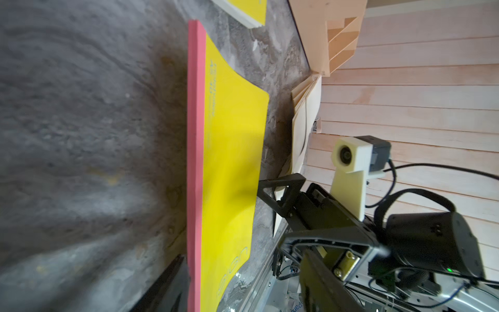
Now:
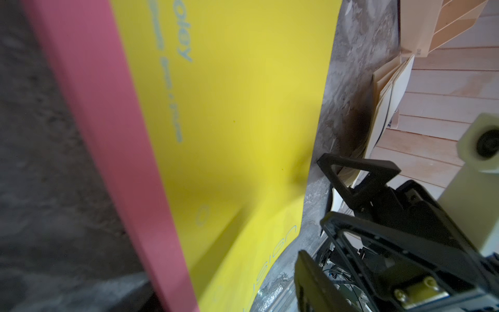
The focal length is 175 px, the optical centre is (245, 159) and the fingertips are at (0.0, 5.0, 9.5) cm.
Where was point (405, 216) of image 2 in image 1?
[319, 212]
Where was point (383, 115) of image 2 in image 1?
[302, 125]
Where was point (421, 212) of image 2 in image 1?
[327, 206]
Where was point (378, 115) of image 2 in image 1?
[295, 126]
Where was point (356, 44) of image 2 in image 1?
[269, 71]
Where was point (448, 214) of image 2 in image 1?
[339, 201]
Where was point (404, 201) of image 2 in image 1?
[314, 200]
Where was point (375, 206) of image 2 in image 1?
[298, 209]
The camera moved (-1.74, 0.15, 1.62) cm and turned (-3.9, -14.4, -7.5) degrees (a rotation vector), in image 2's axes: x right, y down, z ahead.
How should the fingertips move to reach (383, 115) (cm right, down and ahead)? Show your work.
Same point in image 1: (302, 125)
Lens distortion: small
Corrected for the turn = (302, 125) rotated by (3.9, 14.4, 7.5) degrees = (363, 119)
Disparity in x = 363 - 383 = -20 px
Pixels from centre = 363 - 245 = 118 px
Depth = (focal length * move right - pixels from centre * move ahead) / disparity = (175 * (-1.74) - 118 * 1.62) / (-20) = (-304.5 - 191.16) / (-20) = -495.66 / (-20) = 24.8 cm
Right of the camera: about 19.7 cm
Down from the camera: about -5.9 cm
From the fingertips = (right, down, depth) - fingertips = (19.7, -5.9, 24.8) - (0.0, 5.0, 9.5) = (19.7, -10.9, 15.3) cm
Between the fingers? no
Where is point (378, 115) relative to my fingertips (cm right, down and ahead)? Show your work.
Same point in image 1: (295, 126)
Lens distortion: small
Corrected for the turn = (295, 126) rotated by (3.9, 14.4, 7.5) degrees = (354, 120)
Disparity in x = 354 - 378 = -24 px
Pixels from centre = 354 - 245 = 109 px
Depth = (focal length * move right - pixels from centre * move ahead) / disparity = (175 * (-1.74) - 109 * 1.62) / (-24) = (-304.5 - 176.58) / (-24) = -481.08 / (-24) = 20.0 cm
Right of the camera: about 15.3 cm
Down from the camera: about -4.8 cm
From the fingertips = (right, down, depth) - fingertips = (15.3, -4.8, 20.0) - (0.0, 5.0, 9.5) = (15.3, -9.8, 10.5) cm
Between the fingers? no
